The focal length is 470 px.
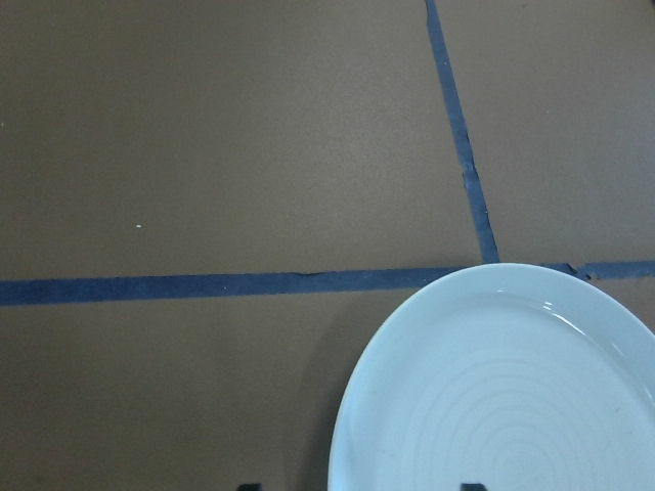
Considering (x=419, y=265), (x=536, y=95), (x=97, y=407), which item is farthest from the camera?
(x=536, y=95)

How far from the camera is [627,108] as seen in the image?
31.8cm

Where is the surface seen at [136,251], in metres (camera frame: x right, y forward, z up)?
(-0.083, 0.207, -0.002)

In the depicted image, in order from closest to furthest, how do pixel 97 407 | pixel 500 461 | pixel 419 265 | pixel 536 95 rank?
pixel 97 407
pixel 500 461
pixel 419 265
pixel 536 95

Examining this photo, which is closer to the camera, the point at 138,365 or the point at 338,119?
the point at 138,365

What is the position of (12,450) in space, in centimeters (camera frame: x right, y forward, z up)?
(-11.4, 17.2, -7.4)

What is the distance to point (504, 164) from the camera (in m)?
0.280

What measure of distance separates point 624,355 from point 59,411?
0.256 metres

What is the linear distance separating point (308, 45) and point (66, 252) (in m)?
0.168

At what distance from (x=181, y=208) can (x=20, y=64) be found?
0.103 m

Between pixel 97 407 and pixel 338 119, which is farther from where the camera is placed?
pixel 338 119

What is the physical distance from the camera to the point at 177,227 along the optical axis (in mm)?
215

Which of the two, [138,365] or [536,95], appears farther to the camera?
[536,95]

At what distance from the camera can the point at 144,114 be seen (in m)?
0.229

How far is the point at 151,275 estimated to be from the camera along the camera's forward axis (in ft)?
0.671

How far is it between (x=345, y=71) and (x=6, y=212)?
184 mm

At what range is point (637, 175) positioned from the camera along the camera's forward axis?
0.982ft

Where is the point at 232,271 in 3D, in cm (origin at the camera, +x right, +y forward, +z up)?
(-4.3, 21.6, -1.1)

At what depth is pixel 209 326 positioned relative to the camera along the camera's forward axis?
20.4cm

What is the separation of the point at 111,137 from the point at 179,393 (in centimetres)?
12.1

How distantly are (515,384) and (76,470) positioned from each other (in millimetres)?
188

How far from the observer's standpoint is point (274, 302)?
0.719 feet

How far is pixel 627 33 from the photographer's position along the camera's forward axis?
34.9 cm
